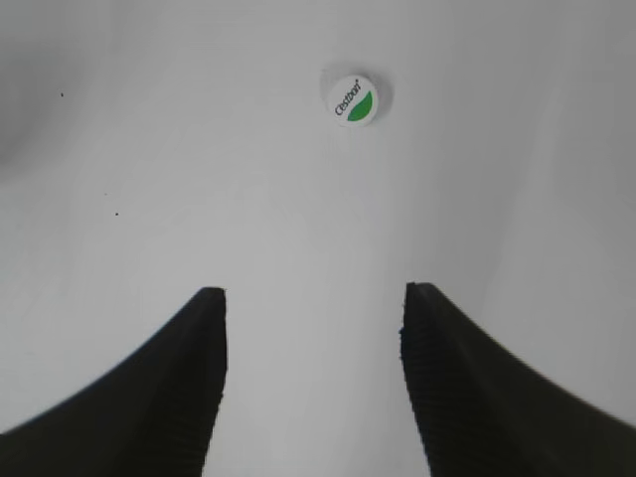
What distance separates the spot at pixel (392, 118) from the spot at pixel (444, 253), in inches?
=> Best guess: 3.5 in.
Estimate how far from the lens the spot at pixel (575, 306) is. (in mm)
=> 305 mm.
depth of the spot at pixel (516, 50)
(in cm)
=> It's 28.5 cm away.
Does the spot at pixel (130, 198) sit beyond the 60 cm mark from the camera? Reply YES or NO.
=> NO
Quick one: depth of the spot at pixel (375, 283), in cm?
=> 31.0 cm from the camera.
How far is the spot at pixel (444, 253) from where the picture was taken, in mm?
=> That's 305 mm.
